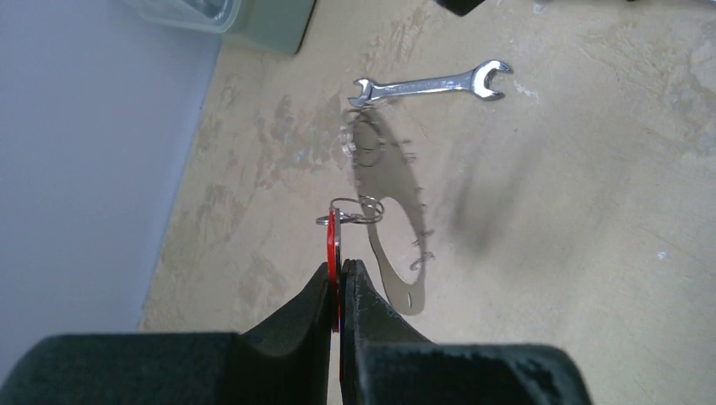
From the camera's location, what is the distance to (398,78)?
381mm

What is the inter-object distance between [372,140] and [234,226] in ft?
0.816

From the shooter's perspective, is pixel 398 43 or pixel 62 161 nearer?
pixel 398 43

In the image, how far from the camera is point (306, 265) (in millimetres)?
433

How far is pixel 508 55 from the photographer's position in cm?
32.0

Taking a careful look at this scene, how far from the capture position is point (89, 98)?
0.496 m

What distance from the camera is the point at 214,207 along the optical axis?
54.3cm

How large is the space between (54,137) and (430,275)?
0.524 metres

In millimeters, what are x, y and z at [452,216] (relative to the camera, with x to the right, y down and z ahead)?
(83, 10, 337)

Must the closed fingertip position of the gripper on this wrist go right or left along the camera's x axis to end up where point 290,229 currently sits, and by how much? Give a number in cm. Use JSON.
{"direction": "left", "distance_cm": 8.2}

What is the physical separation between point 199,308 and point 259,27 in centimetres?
40.5

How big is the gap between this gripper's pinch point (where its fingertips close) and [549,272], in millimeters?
213

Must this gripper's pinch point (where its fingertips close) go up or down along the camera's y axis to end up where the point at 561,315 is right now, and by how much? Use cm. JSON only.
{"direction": "down", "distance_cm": 6.2}

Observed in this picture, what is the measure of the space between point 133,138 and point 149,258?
0.218 m

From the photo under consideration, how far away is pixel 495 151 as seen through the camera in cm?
32.0

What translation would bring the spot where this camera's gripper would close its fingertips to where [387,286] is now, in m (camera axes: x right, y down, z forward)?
(0.032, 0.058, 0.222)

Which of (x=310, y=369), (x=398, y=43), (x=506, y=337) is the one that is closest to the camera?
(x=310, y=369)

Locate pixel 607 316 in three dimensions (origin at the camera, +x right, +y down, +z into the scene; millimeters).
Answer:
(181, 82, 266)

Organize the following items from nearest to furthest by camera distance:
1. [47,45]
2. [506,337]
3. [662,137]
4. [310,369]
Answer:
[310,369]
[662,137]
[506,337]
[47,45]

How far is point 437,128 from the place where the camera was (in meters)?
0.352

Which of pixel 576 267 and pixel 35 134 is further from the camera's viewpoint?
pixel 35 134

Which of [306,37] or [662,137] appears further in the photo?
[306,37]

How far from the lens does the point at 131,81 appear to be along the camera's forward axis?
1.722ft

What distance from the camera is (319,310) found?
95mm

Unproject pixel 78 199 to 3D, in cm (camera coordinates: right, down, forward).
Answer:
(-42.3, -0.9, 53.2)

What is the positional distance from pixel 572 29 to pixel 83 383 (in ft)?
1.193

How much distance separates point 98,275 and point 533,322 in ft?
2.140
